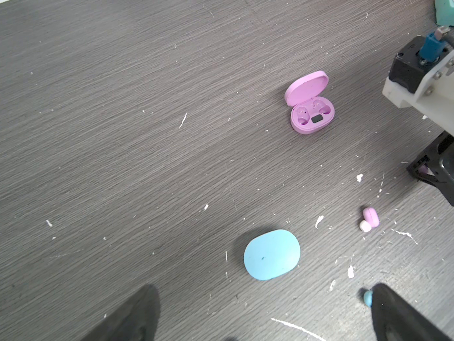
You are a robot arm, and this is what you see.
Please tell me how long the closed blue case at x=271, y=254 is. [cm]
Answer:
~5.9 centimeters
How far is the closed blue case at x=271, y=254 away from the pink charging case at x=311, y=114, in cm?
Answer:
~16.8 centimeters
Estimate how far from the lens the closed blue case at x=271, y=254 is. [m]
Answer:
~0.221 meters
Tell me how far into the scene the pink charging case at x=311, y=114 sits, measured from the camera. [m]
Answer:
~0.282 meters
